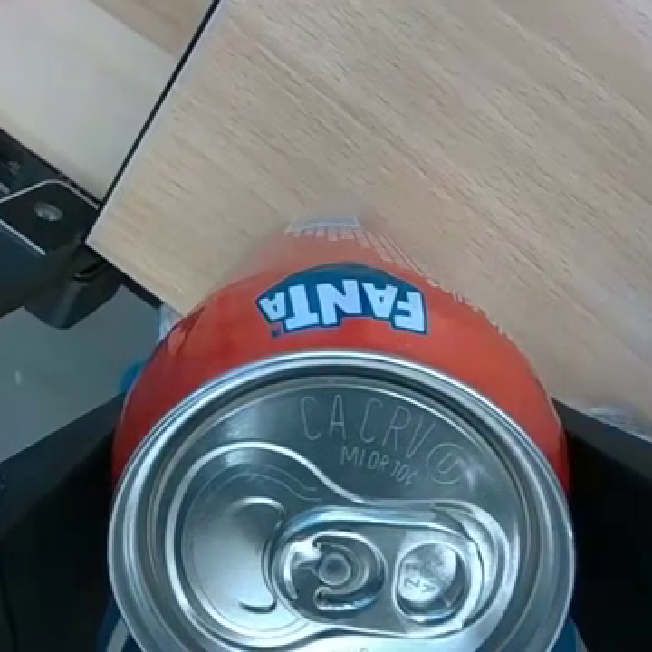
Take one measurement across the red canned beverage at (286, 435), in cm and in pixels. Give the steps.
Real size: about 5.8 cm
Edge pixels: (116, 435), (562, 435)
Apparent size = 562 - 116 = 446 px
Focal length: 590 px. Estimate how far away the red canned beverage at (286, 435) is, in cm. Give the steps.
Depth = focal length * real size / apparent size = 590 * 5.8 / 446 = 7.7 cm
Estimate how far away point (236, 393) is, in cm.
6.8
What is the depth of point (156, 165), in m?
0.187
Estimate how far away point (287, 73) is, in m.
0.168
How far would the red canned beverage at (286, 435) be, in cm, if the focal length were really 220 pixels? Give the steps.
Depth = focal length * real size / apparent size = 220 * 5.8 / 446 = 2.9 cm
